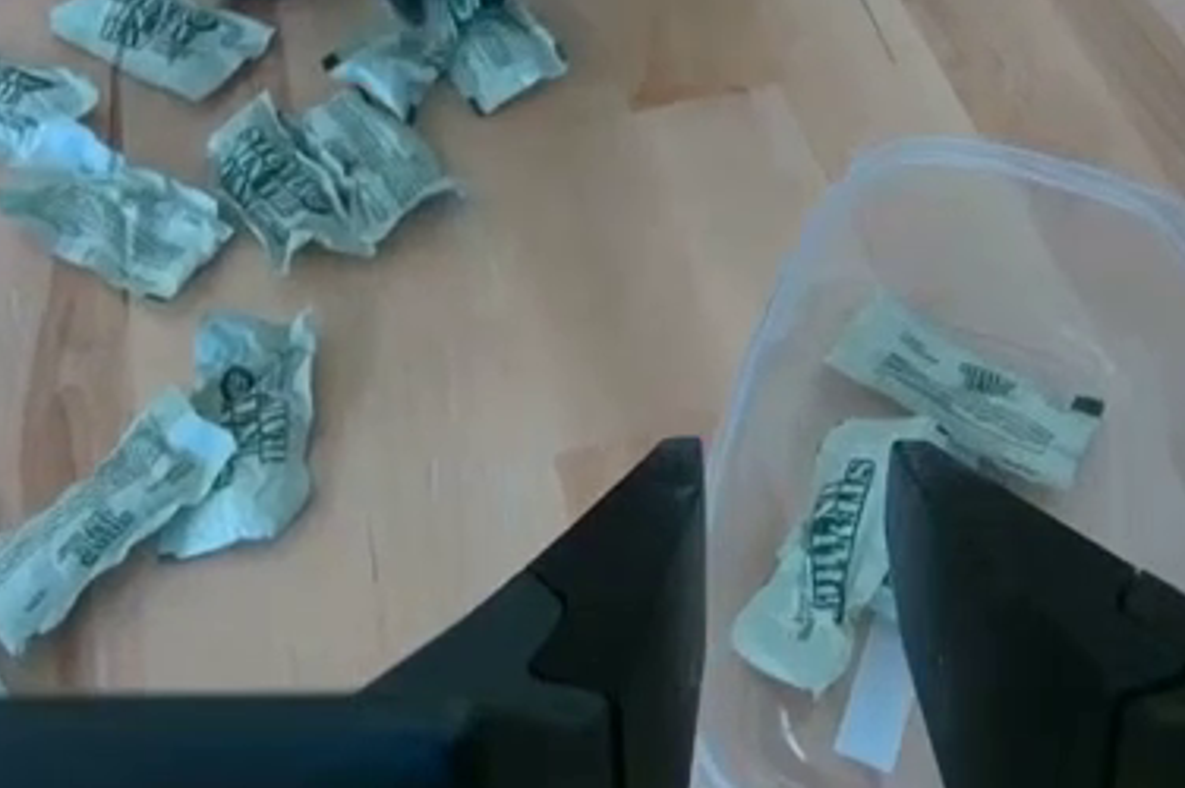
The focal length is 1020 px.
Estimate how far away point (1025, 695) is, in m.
0.072
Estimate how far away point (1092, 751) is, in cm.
6.2
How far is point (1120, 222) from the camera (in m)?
0.266
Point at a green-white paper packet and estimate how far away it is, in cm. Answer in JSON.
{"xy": [52, 553], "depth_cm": 20.0}
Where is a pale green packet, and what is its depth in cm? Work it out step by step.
Position in the image: (1019, 436)
Opposite edges: (844, 337), (1083, 457)
Span in pixels = √((1083 − 844)² + (457 − 337)²) = 267 px
True span ≈ 5.9 cm
Distance from the camera = focal length × true span ÷ span in pixels = 1020 × 5.9 ÷ 267 = 22.5 cm
